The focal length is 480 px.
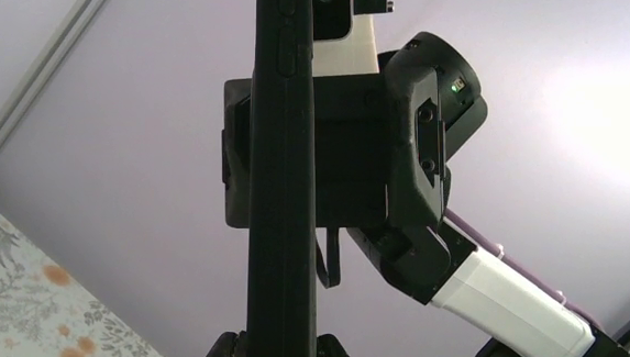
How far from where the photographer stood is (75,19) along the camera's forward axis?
758mm

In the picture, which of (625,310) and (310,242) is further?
(625,310)

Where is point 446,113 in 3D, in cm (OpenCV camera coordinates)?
(7.9, -3.9, 29.8)

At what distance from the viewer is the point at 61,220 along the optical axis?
80.0 centimetres

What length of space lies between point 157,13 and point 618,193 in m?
0.78

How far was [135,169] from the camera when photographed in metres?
0.79

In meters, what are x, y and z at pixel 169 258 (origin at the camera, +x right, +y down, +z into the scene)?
(-0.252, 0.139, 0.802)

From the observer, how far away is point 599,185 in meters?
0.77

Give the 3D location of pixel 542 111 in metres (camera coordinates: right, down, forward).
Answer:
(0.346, -0.102, 0.764)

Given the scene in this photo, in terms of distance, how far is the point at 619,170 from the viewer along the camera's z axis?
76.9cm

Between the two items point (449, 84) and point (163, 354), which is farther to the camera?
point (163, 354)

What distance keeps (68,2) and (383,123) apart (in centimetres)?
72.4

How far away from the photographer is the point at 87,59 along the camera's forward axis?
77.6 centimetres

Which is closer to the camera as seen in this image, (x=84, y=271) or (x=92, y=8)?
(x=92, y=8)

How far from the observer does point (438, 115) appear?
208mm

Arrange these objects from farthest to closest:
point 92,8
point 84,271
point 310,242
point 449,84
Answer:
point 84,271, point 92,8, point 449,84, point 310,242

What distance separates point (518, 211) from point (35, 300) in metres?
0.74

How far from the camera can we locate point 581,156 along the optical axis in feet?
2.52

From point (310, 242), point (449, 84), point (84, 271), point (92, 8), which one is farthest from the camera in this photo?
point (84, 271)

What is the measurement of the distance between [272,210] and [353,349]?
781mm

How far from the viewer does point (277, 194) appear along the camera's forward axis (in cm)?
8.7

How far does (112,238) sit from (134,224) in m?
0.05

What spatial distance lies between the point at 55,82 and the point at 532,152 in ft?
2.60
